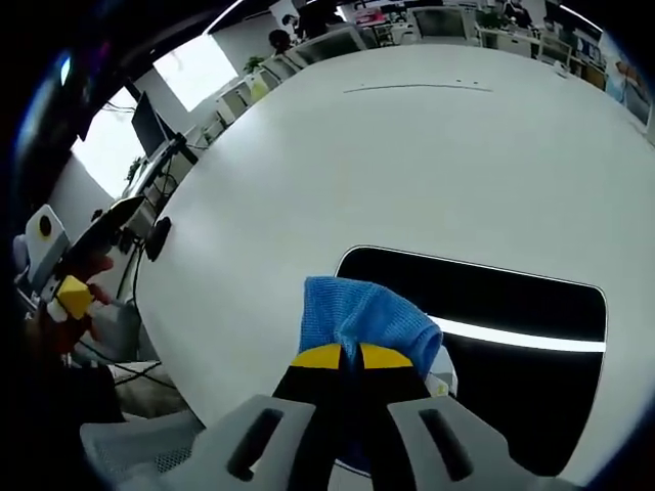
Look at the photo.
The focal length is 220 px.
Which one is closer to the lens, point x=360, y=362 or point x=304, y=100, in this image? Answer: I'd say point x=360, y=362.
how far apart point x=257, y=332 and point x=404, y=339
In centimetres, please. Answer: Around 12.6 centimetres.
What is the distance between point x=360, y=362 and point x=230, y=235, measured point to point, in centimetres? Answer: 22.8 centimetres or so.
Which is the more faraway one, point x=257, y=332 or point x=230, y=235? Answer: I think point x=230, y=235.
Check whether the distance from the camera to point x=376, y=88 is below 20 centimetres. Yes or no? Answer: no
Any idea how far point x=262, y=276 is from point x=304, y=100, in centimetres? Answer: It's about 45.1 centimetres.
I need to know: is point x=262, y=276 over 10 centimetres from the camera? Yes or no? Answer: yes
